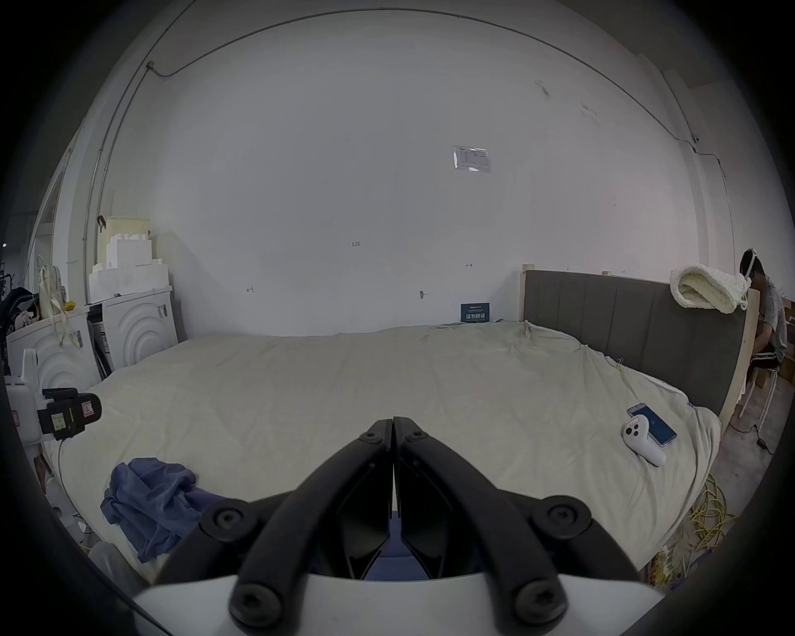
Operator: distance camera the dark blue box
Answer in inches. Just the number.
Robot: 51.0
